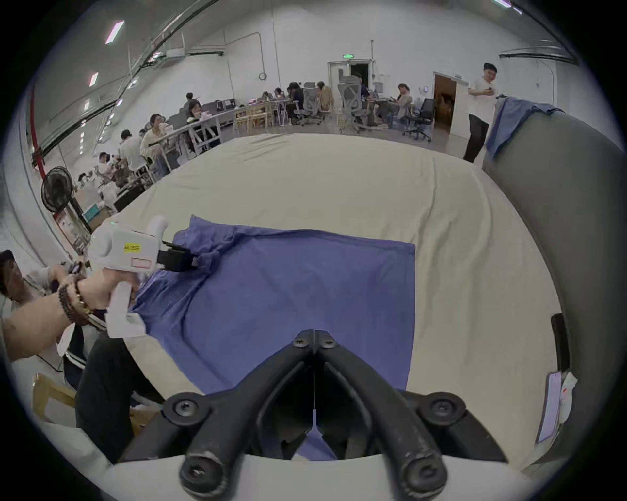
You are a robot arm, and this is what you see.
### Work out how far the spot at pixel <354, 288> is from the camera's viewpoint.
Roughly 31.1 centimetres.

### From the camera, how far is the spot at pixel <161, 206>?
Roughly 61.3 centimetres.

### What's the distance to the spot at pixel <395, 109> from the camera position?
Roughly 323.1 centimetres.

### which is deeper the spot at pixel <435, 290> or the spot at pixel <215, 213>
The spot at pixel <215, 213>.

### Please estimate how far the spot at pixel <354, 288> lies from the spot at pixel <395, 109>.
Roughly 482.6 centimetres.

